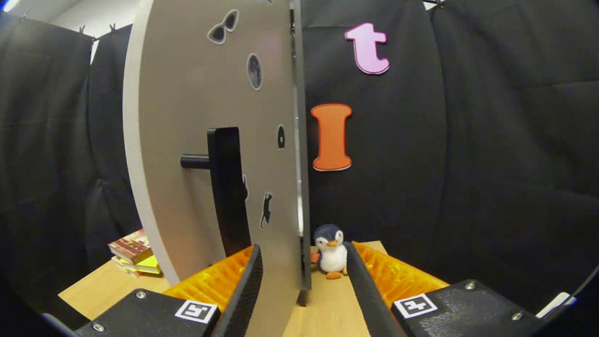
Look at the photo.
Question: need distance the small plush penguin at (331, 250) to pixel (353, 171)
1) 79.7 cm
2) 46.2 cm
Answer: 2

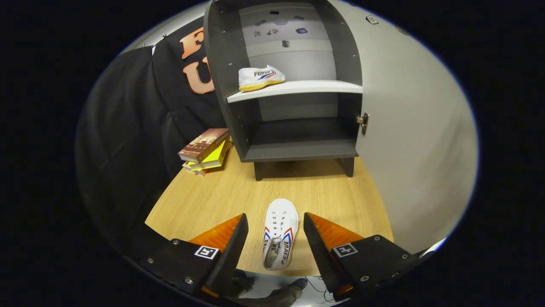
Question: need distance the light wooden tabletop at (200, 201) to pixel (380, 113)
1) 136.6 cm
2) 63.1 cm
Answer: 2

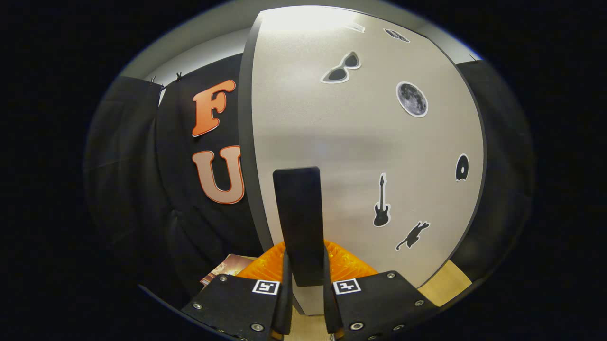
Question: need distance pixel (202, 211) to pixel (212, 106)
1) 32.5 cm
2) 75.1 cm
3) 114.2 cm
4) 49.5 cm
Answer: 2

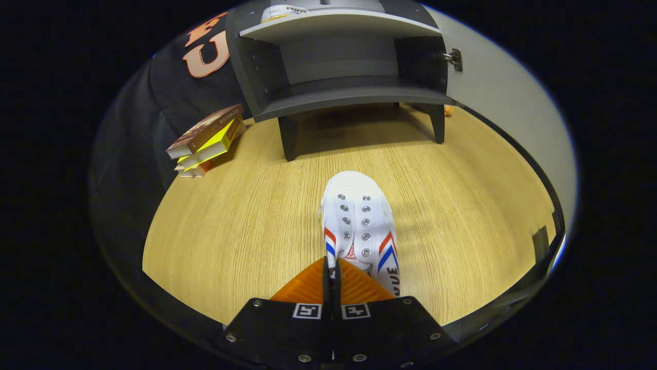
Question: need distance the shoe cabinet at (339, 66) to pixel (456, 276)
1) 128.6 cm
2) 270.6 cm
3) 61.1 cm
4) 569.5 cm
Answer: 3

